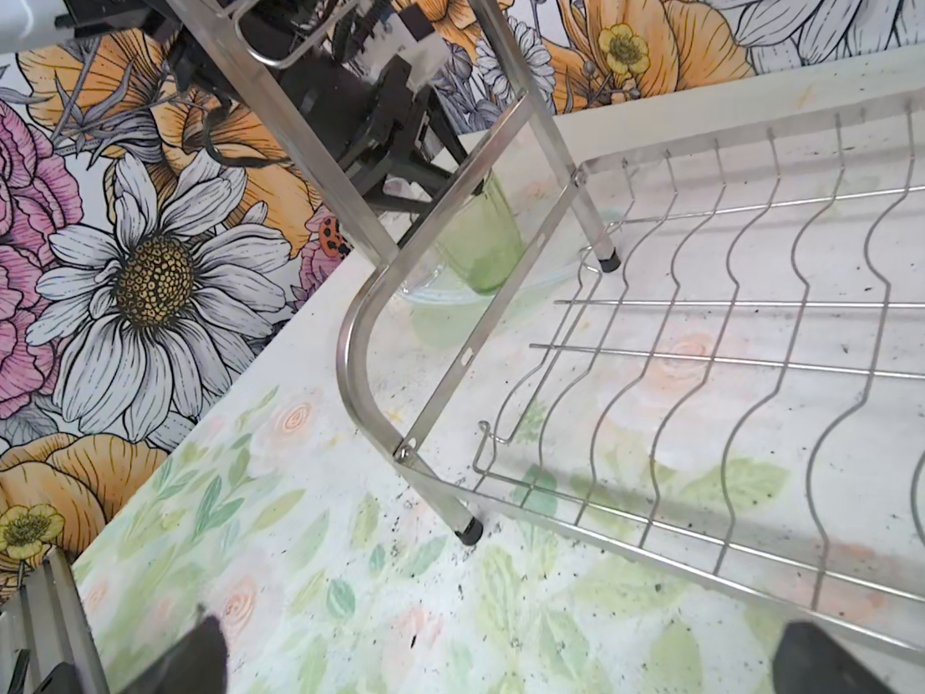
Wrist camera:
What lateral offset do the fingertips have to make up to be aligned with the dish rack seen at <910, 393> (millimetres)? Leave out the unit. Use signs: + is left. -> -201
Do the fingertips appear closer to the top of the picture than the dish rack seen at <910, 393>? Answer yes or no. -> No.
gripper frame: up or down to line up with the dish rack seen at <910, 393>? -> down
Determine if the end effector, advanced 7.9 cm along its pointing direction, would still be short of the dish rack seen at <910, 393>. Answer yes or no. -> Yes.
